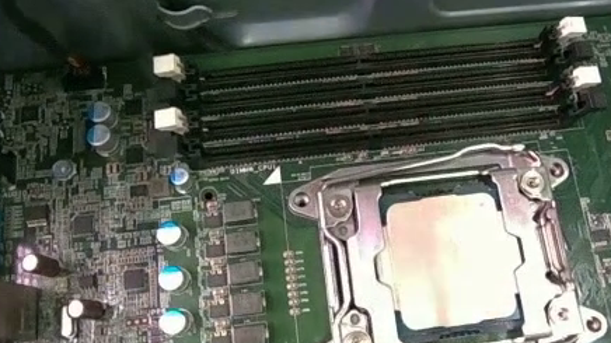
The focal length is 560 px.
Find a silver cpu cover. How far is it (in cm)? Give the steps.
Position in the image: (439, 244)
Edges: (326, 285), (564, 244)
Span in pixels = sqrt((564 - 326)**2 + (285 - 244)**2) = 242 px
Actual span ~ 8.3 cm
Depth = focal length * actual span / span in pixels = 560 * 8.3 / 242 = 19.2 cm
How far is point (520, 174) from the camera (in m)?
0.198
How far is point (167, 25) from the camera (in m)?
0.196
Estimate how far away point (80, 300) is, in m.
0.173
